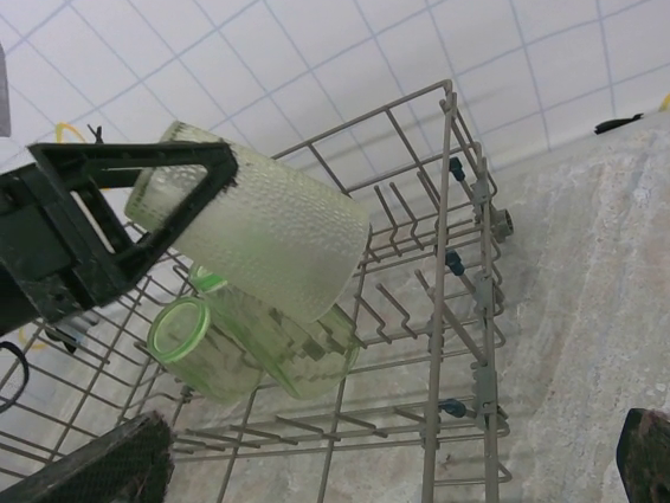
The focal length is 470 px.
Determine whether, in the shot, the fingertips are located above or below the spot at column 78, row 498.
The fingertips appear above the spot at column 78, row 498 in the shot.
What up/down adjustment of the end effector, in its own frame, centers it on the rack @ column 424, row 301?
In the gripper frame, the vertical correction needed to align with the rack @ column 424, row 301 is 16.5 centimeters down.
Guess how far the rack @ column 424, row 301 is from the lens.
The rack appears at a camera distance of 47.1 centimeters.
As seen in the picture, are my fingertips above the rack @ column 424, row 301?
No.
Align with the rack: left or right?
With the gripper as reference, the rack sits to the right.
